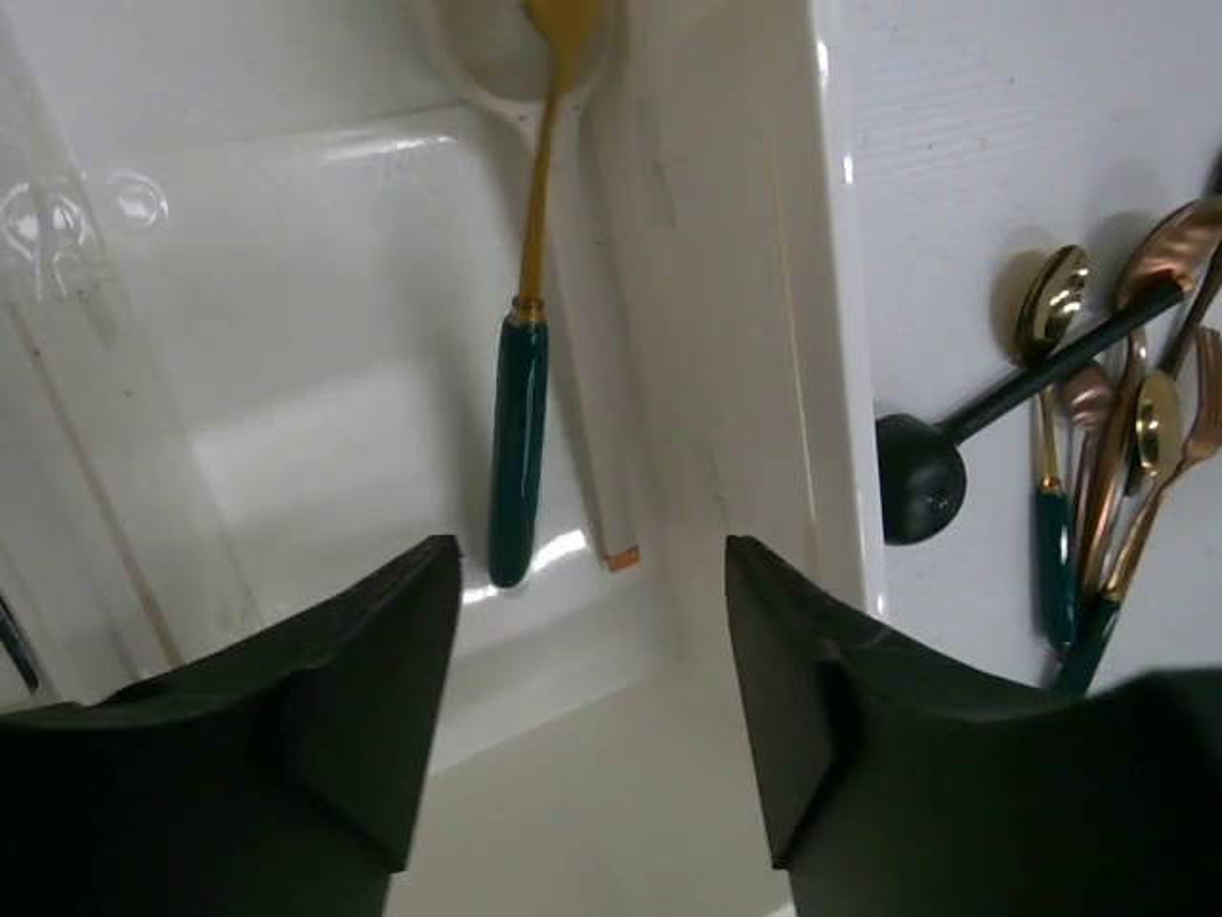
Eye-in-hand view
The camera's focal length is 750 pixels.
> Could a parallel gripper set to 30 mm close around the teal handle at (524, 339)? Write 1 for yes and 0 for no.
1
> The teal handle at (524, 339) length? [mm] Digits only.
76
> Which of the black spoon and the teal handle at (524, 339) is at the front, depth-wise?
teal handle
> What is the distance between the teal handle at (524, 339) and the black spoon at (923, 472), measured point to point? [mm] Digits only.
150
